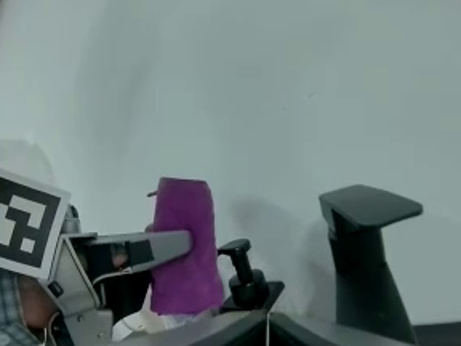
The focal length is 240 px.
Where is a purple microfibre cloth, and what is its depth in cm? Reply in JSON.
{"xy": [188, 285], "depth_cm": 23.3}
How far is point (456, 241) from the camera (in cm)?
20.7
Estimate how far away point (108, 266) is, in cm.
17.1
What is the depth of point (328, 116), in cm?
23.8
